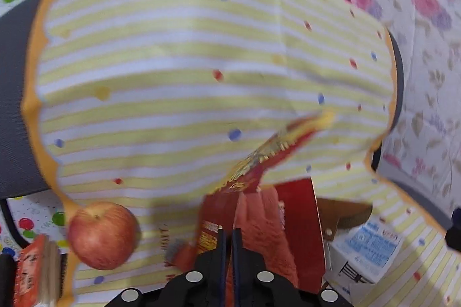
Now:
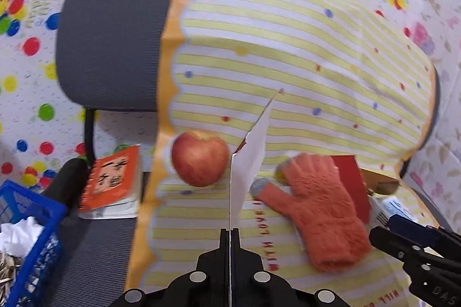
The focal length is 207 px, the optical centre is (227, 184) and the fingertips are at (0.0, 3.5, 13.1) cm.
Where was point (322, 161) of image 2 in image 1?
[260, 198]
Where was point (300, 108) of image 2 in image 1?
[209, 137]
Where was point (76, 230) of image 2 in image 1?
out of view
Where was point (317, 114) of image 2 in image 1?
[236, 137]
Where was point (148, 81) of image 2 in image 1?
[28, 161]
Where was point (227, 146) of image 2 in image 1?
[130, 212]
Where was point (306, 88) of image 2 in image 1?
[208, 109]
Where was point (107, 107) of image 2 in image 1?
[11, 195]
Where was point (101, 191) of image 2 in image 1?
[23, 293]
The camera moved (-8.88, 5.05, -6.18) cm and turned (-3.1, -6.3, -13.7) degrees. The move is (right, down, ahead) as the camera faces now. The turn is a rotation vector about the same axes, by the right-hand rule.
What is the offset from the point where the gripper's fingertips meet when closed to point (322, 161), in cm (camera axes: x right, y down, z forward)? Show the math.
Same point in image 1: (260, 198)
Lens distortion: too large to triangulate
Depth by eye ~ 28.1 cm
Right of the camera ~ 14.0 cm
Down from the camera ~ -3.5 cm
Offset = (right, down, depth) - fingertips = (14.0, -3.5, 28.1) - (0.0, 3.5, 13.1) = (14.0, -7.0, 15.0) cm
Between the fingers? no
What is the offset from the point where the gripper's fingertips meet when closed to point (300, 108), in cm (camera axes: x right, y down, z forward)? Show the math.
Same point in image 1: (209, 137)
Lens distortion: too large to triangulate
Depth by eye ~ 27.2 cm
Right of the camera ~ 10.6 cm
Down from the camera ~ -11.1 cm
Offset = (right, down, depth) - fingertips = (10.6, -11.1, 27.2) - (0.0, 3.5, 13.1) = (10.6, -14.6, 14.1) cm
Between the fingers? no
